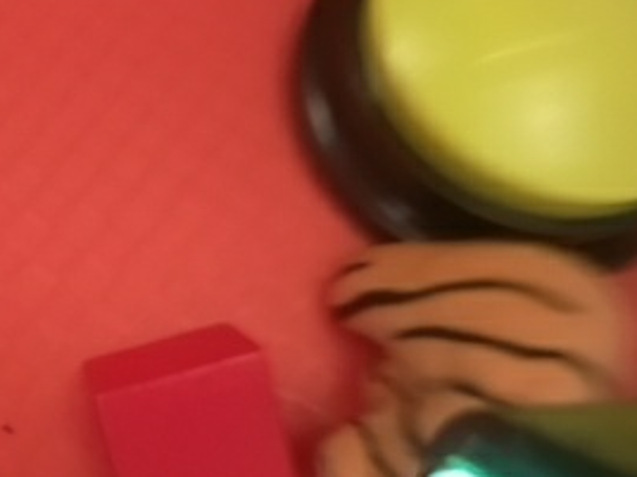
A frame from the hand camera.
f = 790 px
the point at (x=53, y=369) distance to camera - 158 millimeters
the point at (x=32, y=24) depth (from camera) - 181 millimeters
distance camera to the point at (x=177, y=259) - 172 millimeters
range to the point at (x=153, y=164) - 178 millimeters
